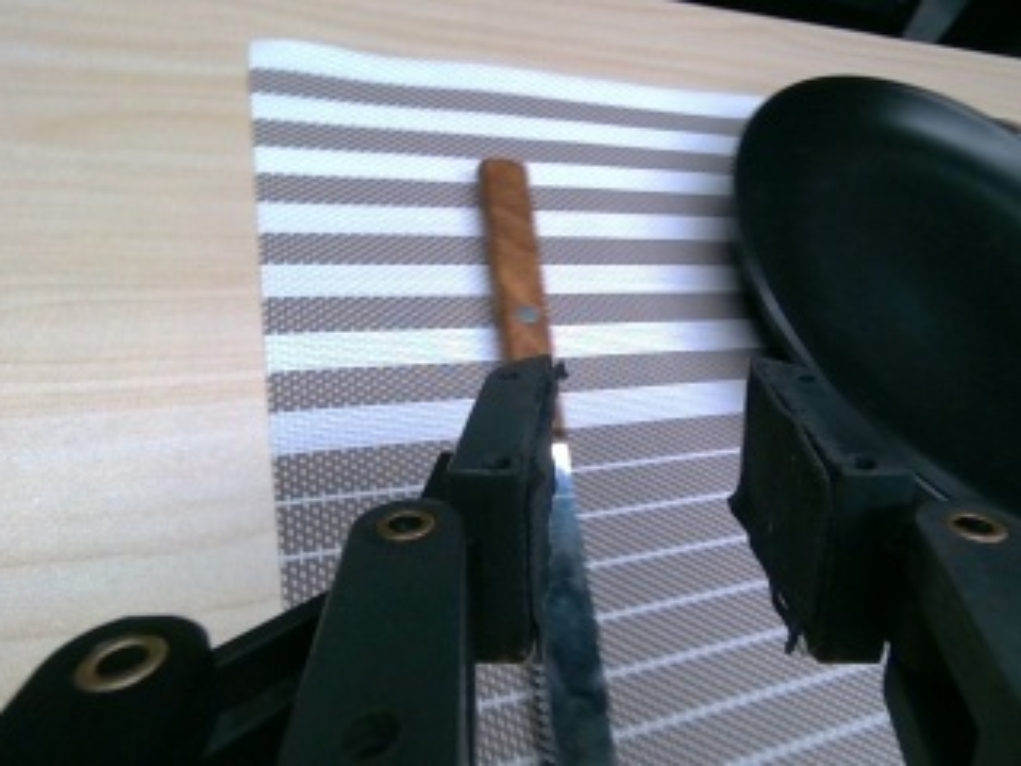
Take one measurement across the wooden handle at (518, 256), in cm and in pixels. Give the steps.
Actual size ≈ 1.7 cm
Opposite edges: (485, 261), (539, 253)
Size in pixels = √((539 − 485)² + (261 − 253)²) = 55 px
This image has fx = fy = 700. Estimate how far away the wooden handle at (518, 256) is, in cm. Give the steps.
Depth = focal length × actual size ÷ size in pixels = 700 × 1.7 ÷ 55 = 21.6 cm
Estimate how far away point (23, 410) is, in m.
0.149
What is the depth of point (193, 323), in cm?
17.1
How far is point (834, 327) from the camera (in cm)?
23.1
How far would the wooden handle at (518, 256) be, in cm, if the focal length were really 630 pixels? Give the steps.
Depth = focal length × actual size ÷ size in pixels = 630 × 1.7 ÷ 55 = 19.5 cm
